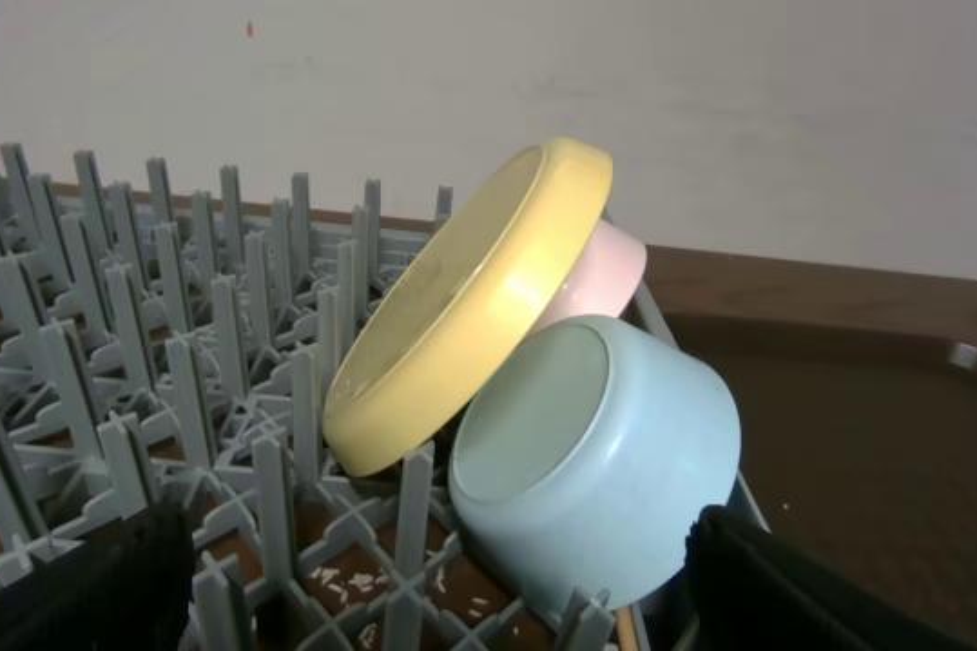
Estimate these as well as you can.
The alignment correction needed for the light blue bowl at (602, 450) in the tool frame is 52mm right and 48mm down.
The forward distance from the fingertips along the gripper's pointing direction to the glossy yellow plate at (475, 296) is 107mm.
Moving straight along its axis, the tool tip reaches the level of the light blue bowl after 83mm.
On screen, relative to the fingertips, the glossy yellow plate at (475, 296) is higher.
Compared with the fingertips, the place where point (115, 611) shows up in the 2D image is lower.
